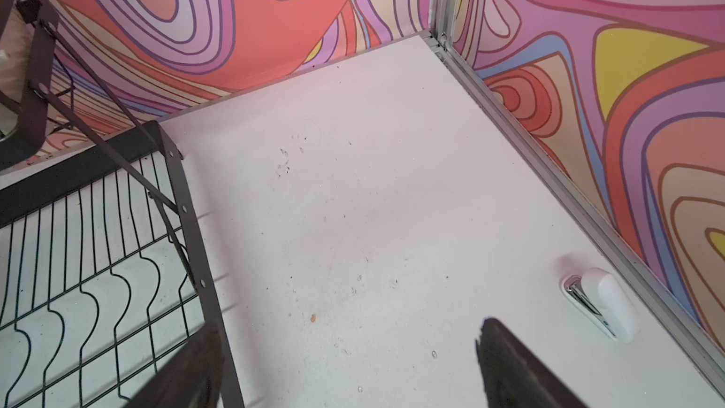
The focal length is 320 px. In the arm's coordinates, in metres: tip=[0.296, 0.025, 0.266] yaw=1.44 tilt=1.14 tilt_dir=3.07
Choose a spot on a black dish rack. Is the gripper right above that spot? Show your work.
Black dish rack: pixel (71, 334)
Going straight down, the gripper lands at: (381, 396)
Gap right in the picture ~ -0.324 m
Gap up in the picture ~ 0.054 m
Picture right, in the arm's axes = (cos(yaw), sin(yaw)) = (cos(1.44), sin(1.44)) = (0.130, 0.991)
Picture up, in the arm's axes = (-sin(yaw), cos(yaw)) = (-0.991, 0.130)
Move = gap right * picture right + gap up * picture up = -0.324 * (0.130, 0.991) + 0.054 * (-0.991, 0.130) = (-0.096, -0.314) m
Goal = tip + move = (0.296, 0.025) + (-0.096, -0.314) = (0.200, -0.289) m
Distance to move = sqrt((-0.096)**2 + (-0.314)**2) = 0.328 m
Lined up (within 0.02 m)? 0.328 >= 0.02, so no
